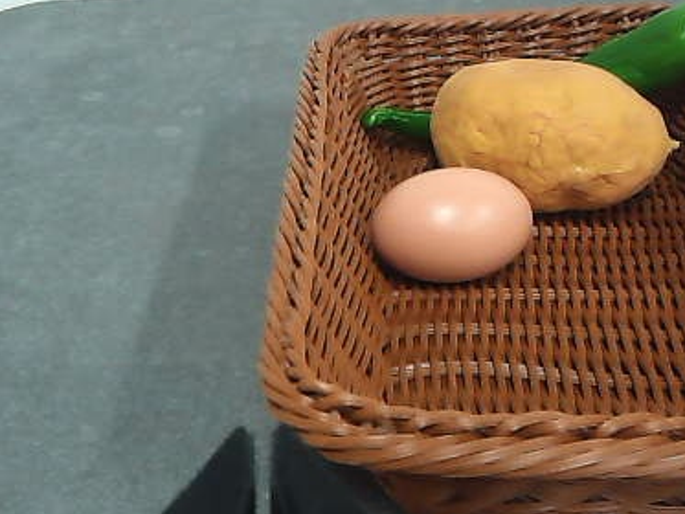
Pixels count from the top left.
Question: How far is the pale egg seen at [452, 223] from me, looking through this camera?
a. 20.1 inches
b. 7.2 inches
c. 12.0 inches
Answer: c

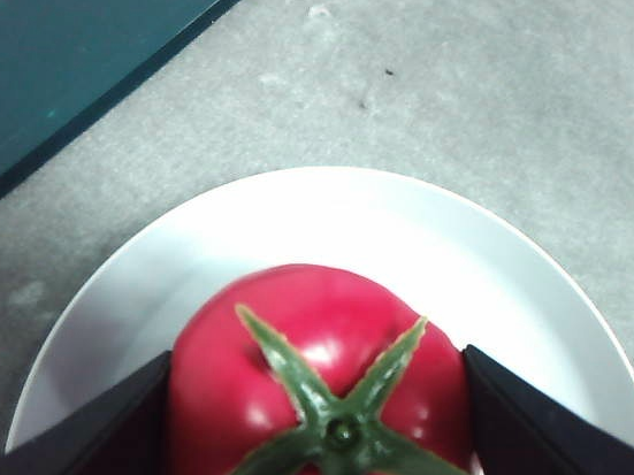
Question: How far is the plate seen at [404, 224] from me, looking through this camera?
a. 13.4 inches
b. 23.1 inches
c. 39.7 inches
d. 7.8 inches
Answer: d

